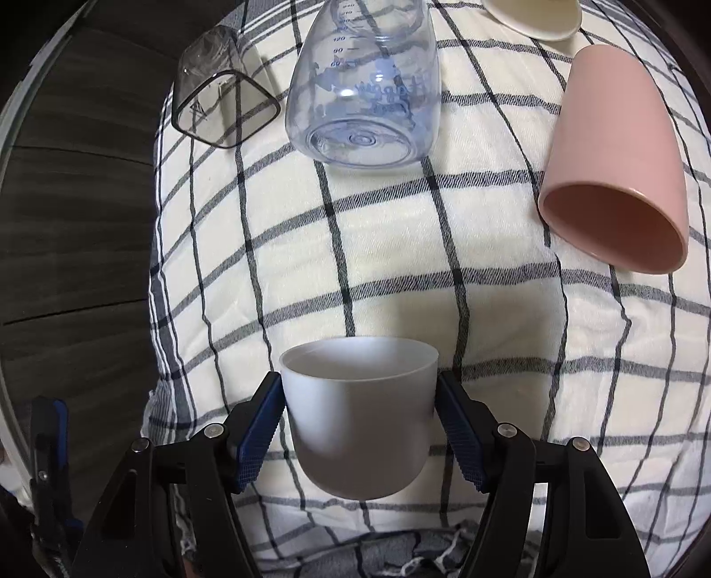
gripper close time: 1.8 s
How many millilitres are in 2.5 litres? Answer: 2500 ml
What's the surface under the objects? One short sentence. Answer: They're on a white cloth with a dark grid pattern.
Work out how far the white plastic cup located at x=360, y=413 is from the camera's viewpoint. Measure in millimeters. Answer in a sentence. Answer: The depth of the white plastic cup located at x=360, y=413 is 84 mm.
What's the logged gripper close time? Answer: 1.8 s
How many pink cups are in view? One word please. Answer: One
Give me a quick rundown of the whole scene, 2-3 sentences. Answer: A black two-fingered gripper with blue pads is holding a white cup over a white cloth with dark grid lines. Further back are a clear bluish bottle with printed markings, a transparent square-rimmed container, a pink cup and part of a pale round item at the top edge. Dark wood-look panelling is visible on the left.
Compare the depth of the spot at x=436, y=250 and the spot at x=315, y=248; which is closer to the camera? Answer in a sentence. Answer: The nearer to the camera, of the spot at x=436, y=250 and the spot at x=315, y=248, is the spot at x=436, y=250.
